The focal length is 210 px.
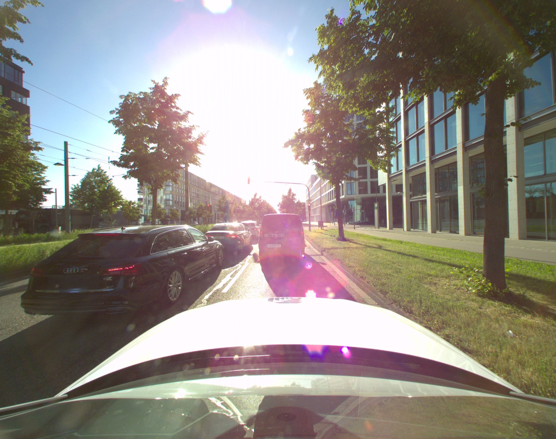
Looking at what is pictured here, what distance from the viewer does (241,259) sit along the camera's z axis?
8.01m

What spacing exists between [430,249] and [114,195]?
29856 millimetres

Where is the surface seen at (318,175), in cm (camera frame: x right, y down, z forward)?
(273, -315, 1545)

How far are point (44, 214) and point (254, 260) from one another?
128ft

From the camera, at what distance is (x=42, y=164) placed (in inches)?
613

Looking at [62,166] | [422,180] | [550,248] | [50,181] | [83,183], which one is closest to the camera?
[550,248]

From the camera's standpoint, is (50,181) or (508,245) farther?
(50,181)

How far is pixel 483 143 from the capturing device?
3.82m

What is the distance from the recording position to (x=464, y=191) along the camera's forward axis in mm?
16670

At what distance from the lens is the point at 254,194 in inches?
2773

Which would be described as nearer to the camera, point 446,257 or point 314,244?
point 446,257

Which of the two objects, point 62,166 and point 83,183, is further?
point 83,183

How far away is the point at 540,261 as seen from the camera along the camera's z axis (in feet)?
22.4

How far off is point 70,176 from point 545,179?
36.6 m

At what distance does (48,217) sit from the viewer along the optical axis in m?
30.0

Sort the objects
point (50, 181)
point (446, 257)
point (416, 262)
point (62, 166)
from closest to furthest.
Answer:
point (416, 262) < point (446, 257) < point (62, 166) < point (50, 181)

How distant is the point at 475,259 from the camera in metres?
7.10

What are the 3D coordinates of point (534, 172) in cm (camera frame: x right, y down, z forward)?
(1704, -307, 1406)

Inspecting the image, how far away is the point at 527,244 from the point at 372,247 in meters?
8.49

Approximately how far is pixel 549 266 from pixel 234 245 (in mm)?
10548

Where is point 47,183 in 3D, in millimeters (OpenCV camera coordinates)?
(-30418, -4414, 26994)

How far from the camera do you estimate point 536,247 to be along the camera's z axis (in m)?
9.79

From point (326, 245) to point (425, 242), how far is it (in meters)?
7.43
